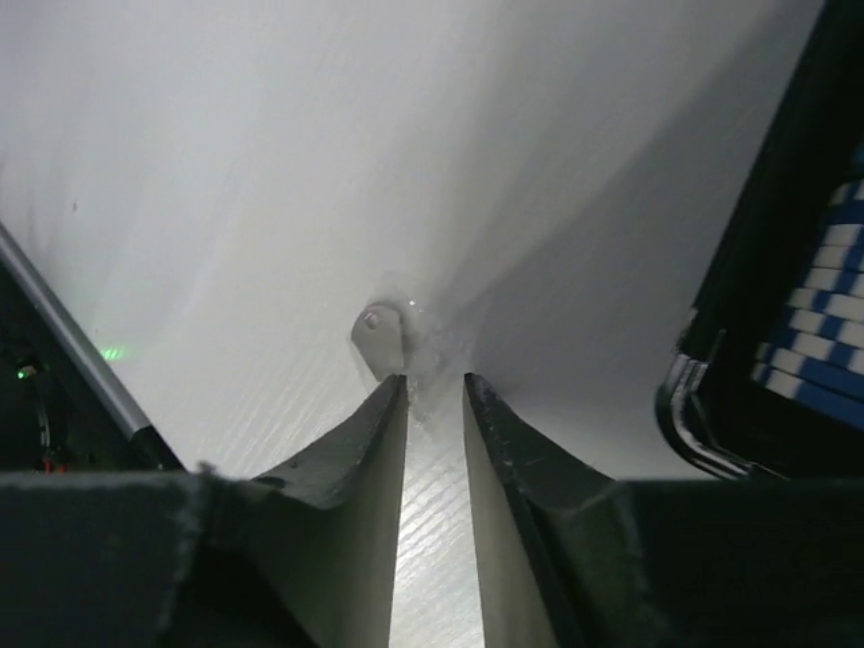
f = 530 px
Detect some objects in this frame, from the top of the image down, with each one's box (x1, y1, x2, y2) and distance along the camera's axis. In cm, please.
1. blue white checkered cloth: [752, 181, 864, 429], 7.6 cm
2. small grey metal part: [351, 304, 406, 381], 16.3 cm

